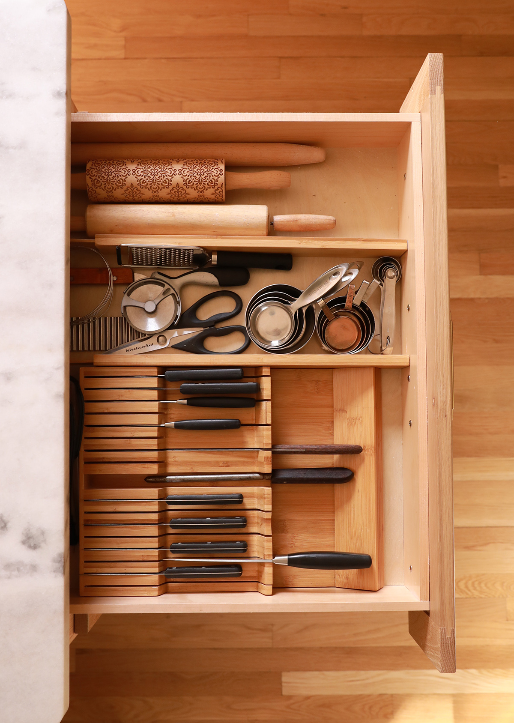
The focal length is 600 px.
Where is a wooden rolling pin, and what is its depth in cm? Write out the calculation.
Location: (192, 220)
Edges: (71, 220), (333, 220)
Apparent span = 333 − 71 = 262 px
Physical span ≈ 37.6 cm
Depth = focal length × physical span / apparent span = 600 × 37.6 / 262 = 86.1 cm
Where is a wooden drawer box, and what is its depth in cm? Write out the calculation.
Location: (318, 380)
Edges: (322, 115), (322, 610)
Apparent span = 610 − 115 = 495 px
Physical span ≈ 70.8 cm
Depth = focal length × physical span / apparent span = 600 × 70.8 / 495 = 85.8 cm
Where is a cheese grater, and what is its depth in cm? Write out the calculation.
Location: (198, 258)
Edges: (117, 254), (292, 262)
Apparent span = √((292 − 117)² + (262 − 254)²) = 175 px
Physical span ≈ 25.8 cm
Depth = focal length × physical span / apparent span = 600 × 25.8 / 175 = 88.5 cm
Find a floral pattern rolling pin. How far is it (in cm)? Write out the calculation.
Location: (169, 180)
Edges: (71, 180), (288, 180)
Apparent span = 288 − 71 = 217 px
Physical span ≈ 31.2 cm
Depth = focal length × physical span / apparent span = 600 × 31.2 / 217 = 86.3 cm
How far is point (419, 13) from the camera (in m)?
1.136
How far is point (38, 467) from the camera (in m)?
0.770
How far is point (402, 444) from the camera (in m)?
0.905
